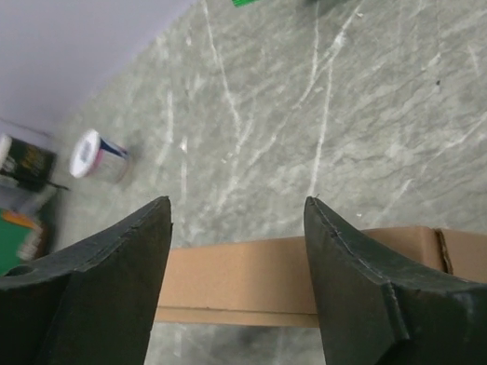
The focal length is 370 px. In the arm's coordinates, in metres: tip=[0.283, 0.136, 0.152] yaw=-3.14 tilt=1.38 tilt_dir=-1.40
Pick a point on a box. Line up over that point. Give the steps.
Box: pixel (252, 282)
Where the gripper would land: (390, 261)
Error right in the picture ≈ -0.011 m
Error up in the picture ≈ -0.026 m
Picture right, in the arm's axes = (cos(yaw), sin(yaw)) = (cos(-3.14), sin(-3.14)) = (-1.000, -0.002)
Picture up, in the arm's axes = (-sin(yaw), cos(yaw)) = (0.002, -1.000)
Move = error right × picture right + error up × picture up = -0.011 × (-1.000, -0.002) + (-0.026) × (0.002, -1.000) = (0.011, 0.026) m
Goal = tip + move = (0.283, 0.136) + (0.011, 0.026) = (0.294, 0.162) m
Distance to move = √(0.011² + 0.026²) = 0.028 m
Lined up before the move (within 0.02 m)? 0.028 ≥ 0.02, so no
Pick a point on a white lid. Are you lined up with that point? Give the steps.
White lid: pixel (85, 154)
Where the gripper would land: (390, 261)
Error right in the picture ≈ -0.397 m
Error up in the picture ≈ 0.191 m
Picture right, in the arm's axes = (cos(yaw), sin(yaw)) = (cos(-3.14), sin(-3.14)) = (-1.000, -0.002)
Picture up, in the arm's axes = (-sin(yaw), cos(yaw)) = (0.002, -1.000)
Move = error right × picture right + error up × picture up = -0.397 × (-1.000, -0.002) + 0.191 × (0.002, -1.000) = (0.397, -0.190) m
Goal = tip + move = (0.283, 0.136) + (0.397, -0.190) = (0.680, -0.054) m
Distance to move = √(0.397² + (-0.190)²) = 0.440 m
Lined up (within 0.02 m)? 0.440 ≥ 0.02, so no
